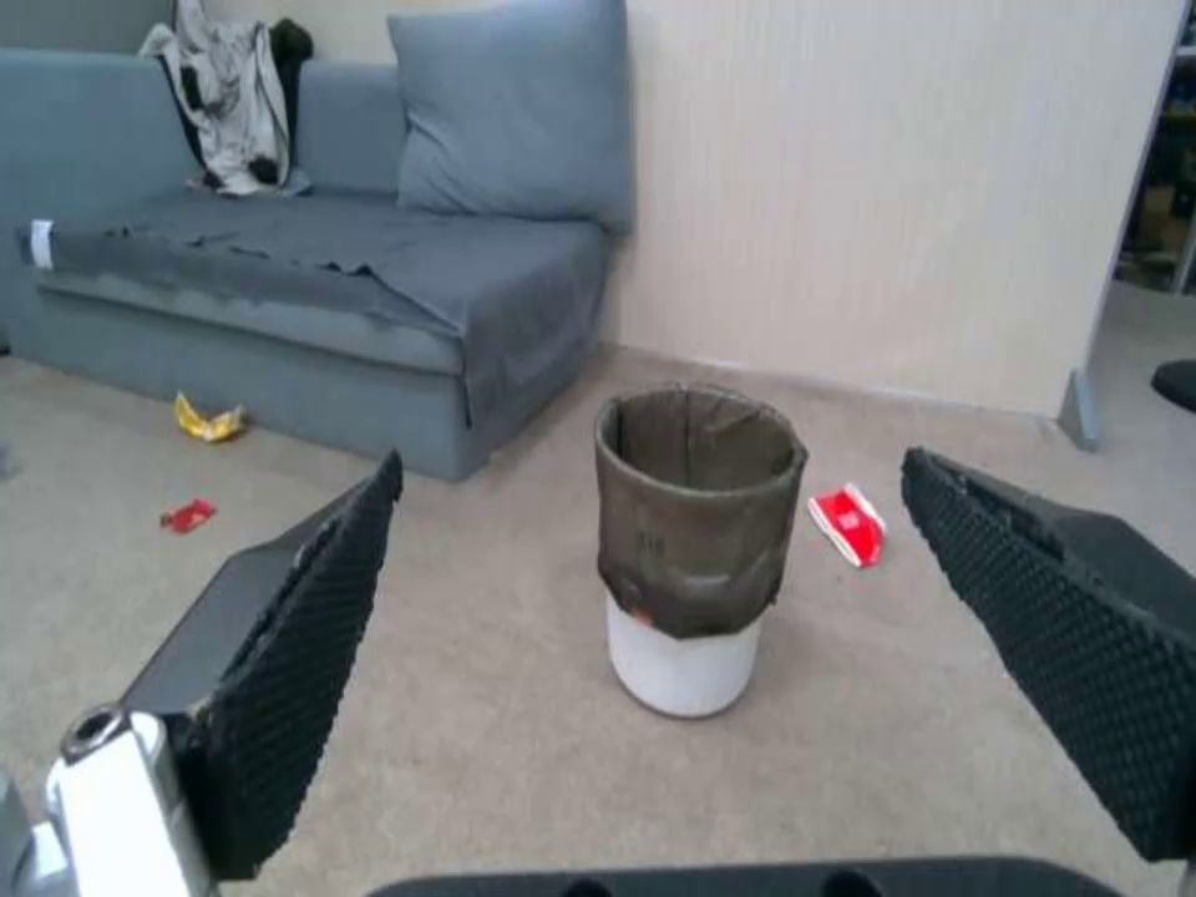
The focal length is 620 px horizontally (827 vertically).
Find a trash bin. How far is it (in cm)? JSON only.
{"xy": [693, 548], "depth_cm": 71.0}
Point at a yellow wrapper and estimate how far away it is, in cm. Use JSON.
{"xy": [204, 421], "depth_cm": 135.5}
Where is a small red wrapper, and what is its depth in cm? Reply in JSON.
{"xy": [187, 513], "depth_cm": 109.2}
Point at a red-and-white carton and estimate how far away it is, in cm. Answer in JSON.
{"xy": [851, 522], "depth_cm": 112.7}
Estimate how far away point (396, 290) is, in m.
1.14
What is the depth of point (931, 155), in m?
1.49
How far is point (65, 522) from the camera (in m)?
1.07
